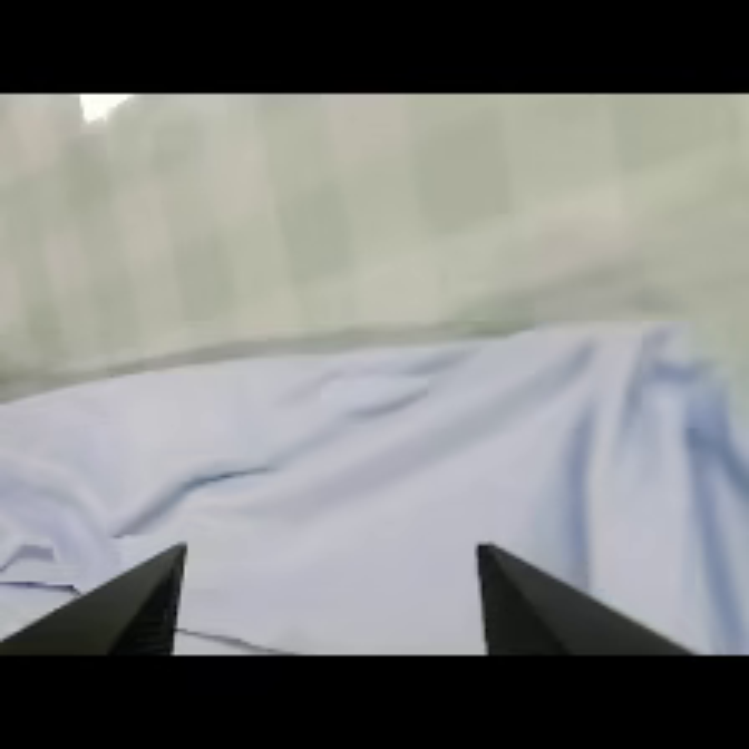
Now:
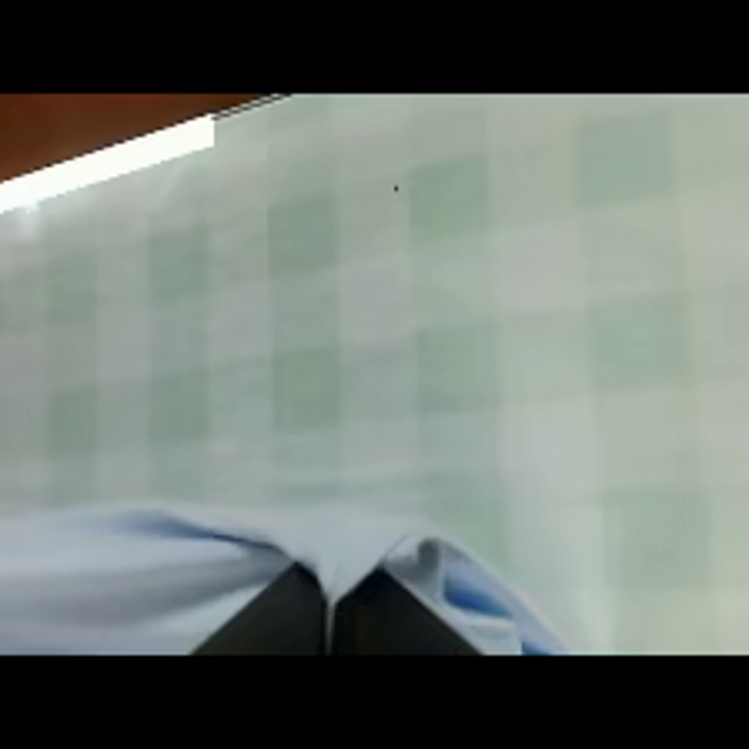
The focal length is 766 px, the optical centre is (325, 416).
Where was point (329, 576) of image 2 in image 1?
moved
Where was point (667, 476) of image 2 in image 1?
out of view
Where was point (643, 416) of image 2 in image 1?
out of view
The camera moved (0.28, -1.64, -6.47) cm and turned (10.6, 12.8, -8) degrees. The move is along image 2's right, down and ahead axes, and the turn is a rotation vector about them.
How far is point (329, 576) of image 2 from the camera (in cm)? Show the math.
Same point in image 1: it moved, so can't triangulate
Estimated depth ≈ 17.7 cm
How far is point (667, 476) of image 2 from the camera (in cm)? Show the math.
Same point in image 1: out of view, so can't triangulate
Estimated depth ≈ 32.7 cm
